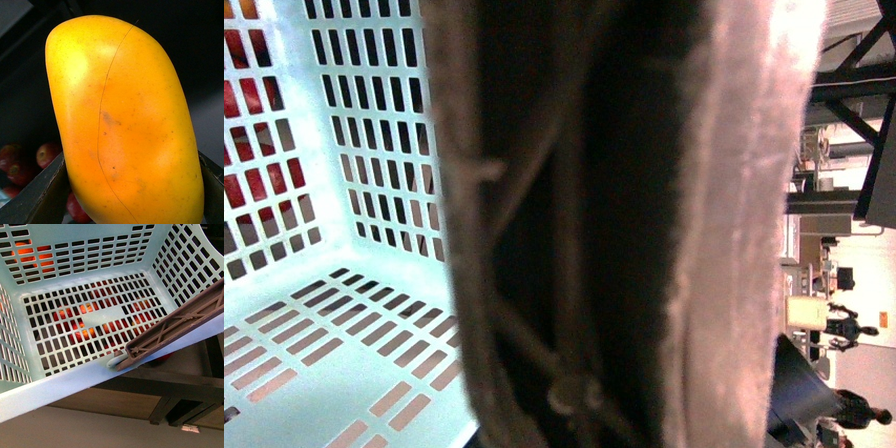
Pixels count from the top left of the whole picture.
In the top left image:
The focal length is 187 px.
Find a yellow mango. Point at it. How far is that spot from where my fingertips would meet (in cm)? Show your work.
Where the fingertips would meet: at (131, 155), depth ~ 10.0 cm
Yellow mango: at (126, 107), depth ~ 6.9 cm
Ahead = object depth - fingertip depth = 6.9 - 10.0 = -3.1 cm
Right of the fingertips ~ -0.4 cm
Down from the fingertips ~ -2.5 cm
Total distance = sqrt(ahead**2 + right**2 + down**2) = sqrt((-3.1)**2 + (-0.4)**2 + (-2.5)**2) = 4.0 cm
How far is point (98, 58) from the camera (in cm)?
6.9
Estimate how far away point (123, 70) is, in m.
0.069
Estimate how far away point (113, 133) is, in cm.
6.9
